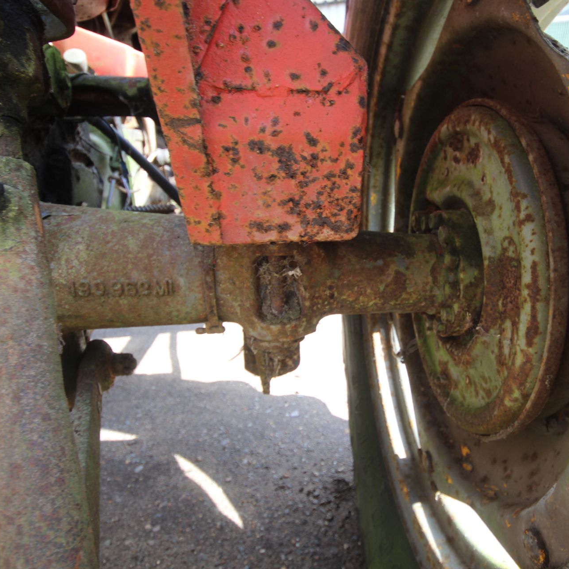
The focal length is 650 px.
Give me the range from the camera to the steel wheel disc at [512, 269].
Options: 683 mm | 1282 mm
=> 683 mm
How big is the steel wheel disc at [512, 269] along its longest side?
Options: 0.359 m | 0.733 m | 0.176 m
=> 0.359 m
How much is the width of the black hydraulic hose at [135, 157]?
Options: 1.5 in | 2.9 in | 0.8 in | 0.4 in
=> 0.8 in
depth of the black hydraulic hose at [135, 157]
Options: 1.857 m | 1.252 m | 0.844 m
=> 1.252 m
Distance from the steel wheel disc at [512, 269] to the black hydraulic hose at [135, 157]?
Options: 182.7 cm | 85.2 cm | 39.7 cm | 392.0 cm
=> 85.2 cm
